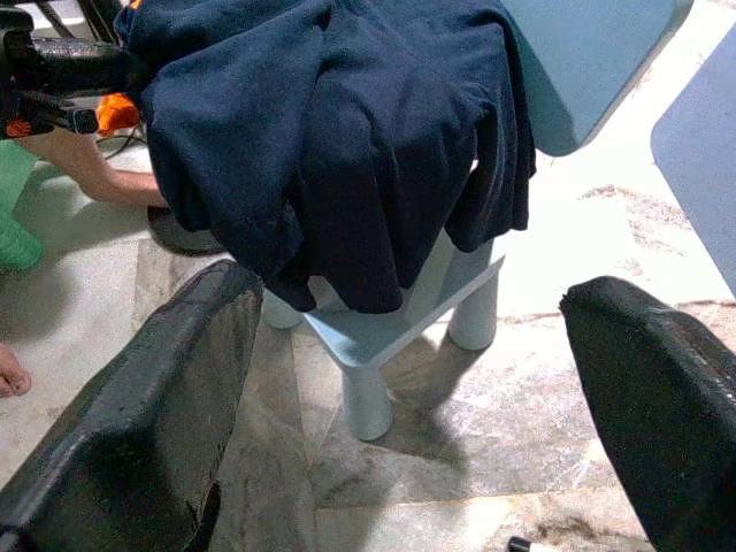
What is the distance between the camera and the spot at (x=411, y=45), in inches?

Somewhere near 14.0 in.

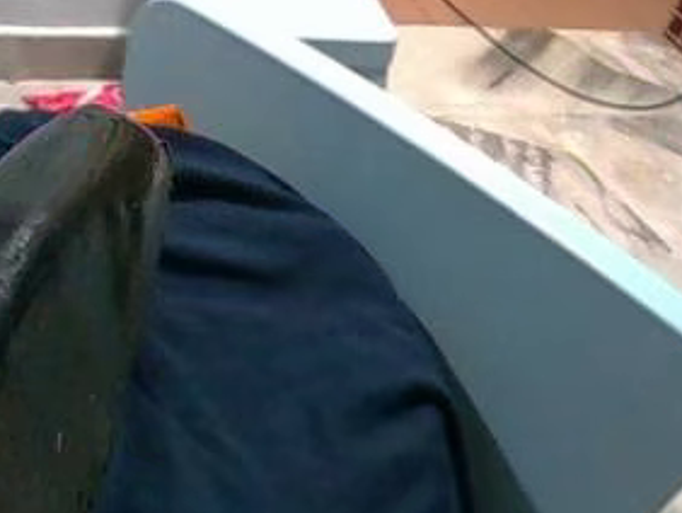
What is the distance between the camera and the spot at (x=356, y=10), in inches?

Somewhere near 51.0 in.

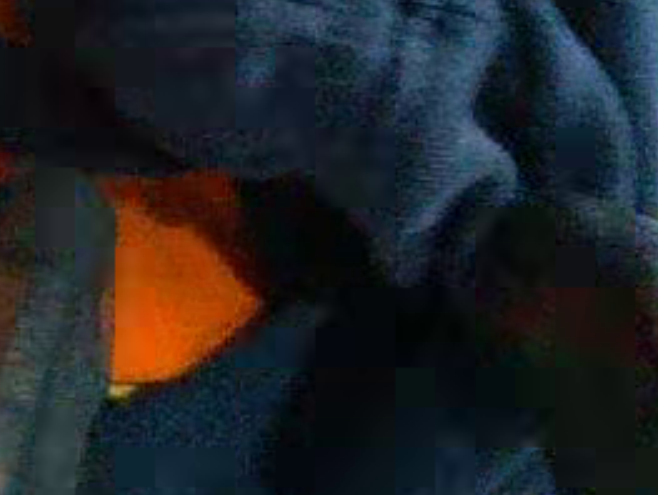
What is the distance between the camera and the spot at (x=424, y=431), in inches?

Somewhere near 4.5 in.

